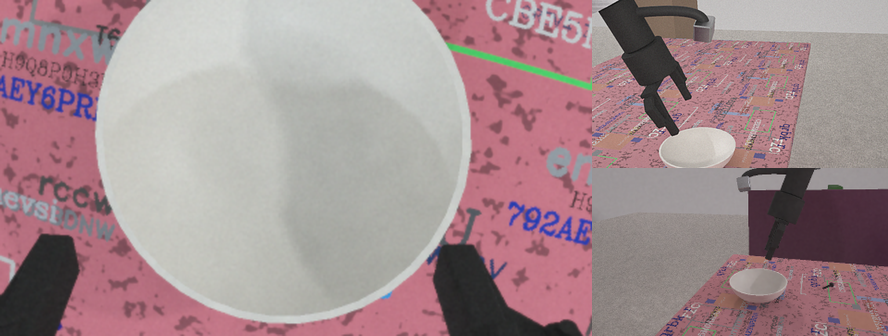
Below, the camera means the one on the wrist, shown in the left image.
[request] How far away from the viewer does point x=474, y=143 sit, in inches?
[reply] The camera is 9.1in from point x=474, y=143.
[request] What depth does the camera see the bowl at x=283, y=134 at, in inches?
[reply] It's 9.2in away.
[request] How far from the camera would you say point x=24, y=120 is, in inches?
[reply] Estimated at 9.7in.
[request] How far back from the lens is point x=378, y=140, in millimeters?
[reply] Roughly 229mm.
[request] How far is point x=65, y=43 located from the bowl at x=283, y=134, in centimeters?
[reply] About 10.4cm apart.
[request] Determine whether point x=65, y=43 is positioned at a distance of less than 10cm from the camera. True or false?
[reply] false
